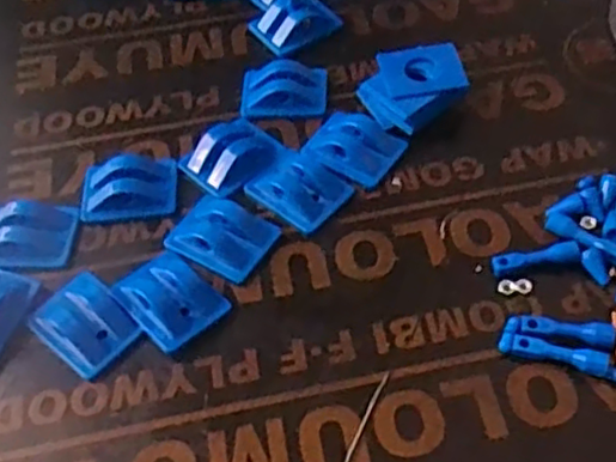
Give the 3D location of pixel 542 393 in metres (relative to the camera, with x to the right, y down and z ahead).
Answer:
(0.093, 0.064, 0.304)

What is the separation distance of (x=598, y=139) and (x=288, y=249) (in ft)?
0.547

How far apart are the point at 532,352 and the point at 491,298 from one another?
3.1cm

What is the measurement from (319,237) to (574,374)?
126mm

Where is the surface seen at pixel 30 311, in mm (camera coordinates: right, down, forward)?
(-119, 35, 341)

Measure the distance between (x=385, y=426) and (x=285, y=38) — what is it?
23.3cm

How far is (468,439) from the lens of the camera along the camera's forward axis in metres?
0.295

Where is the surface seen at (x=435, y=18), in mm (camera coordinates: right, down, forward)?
(75, -124, 450)

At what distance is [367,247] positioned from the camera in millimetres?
354

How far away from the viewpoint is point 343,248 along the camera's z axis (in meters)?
0.354

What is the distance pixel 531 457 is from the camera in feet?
0.952

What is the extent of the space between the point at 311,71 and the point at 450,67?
0.248 ft

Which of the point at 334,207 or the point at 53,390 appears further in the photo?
the point at 334,207

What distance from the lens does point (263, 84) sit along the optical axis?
0.412 m

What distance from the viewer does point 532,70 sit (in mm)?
418

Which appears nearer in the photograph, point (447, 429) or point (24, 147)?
point (447, 429)

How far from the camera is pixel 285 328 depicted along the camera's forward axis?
333 millimetres

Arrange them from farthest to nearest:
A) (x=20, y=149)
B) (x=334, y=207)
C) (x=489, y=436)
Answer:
1. (x=20, y=149)
2. (x=334, y=207)
3. (x=489, y=436)

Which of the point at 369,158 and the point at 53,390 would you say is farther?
the point at 369,158

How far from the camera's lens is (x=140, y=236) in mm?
370

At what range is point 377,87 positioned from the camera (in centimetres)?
39.3

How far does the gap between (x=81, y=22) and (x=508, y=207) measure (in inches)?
11.00

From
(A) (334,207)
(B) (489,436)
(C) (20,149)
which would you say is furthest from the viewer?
(C) (20,149)
